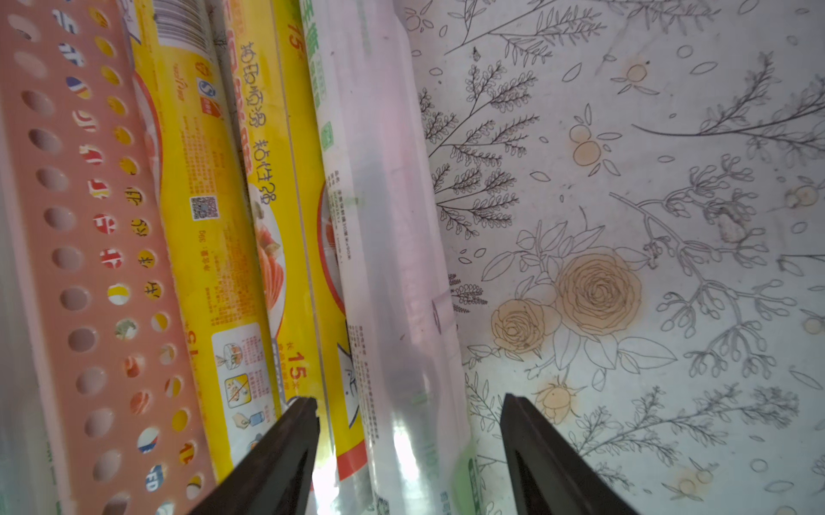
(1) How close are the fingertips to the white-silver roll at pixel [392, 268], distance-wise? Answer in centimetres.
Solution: 5.0 cm
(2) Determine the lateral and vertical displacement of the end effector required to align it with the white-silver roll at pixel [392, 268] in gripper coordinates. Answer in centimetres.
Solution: left 0.7 cm, then up 3.1 cm
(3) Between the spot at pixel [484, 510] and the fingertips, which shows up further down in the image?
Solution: the spot at pixel [484, 510]
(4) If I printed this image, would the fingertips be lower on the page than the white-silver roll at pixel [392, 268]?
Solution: yes
